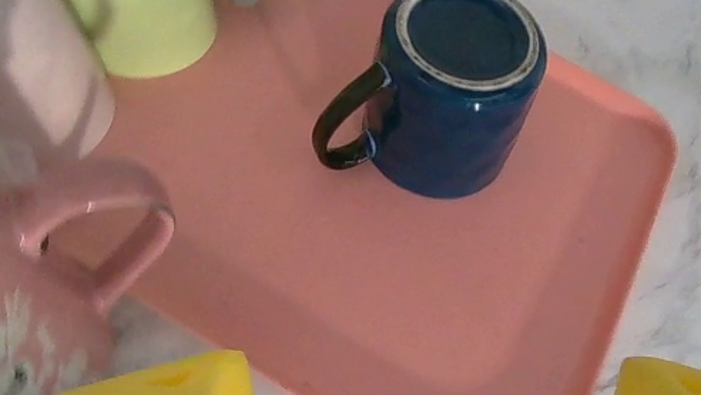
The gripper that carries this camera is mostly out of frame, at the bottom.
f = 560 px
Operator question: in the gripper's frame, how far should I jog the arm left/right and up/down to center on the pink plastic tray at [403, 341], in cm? Left by 2 cm / down by 12 cm.
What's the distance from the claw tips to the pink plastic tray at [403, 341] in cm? 19 cm.
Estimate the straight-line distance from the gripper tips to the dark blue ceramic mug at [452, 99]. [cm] 18 cm.
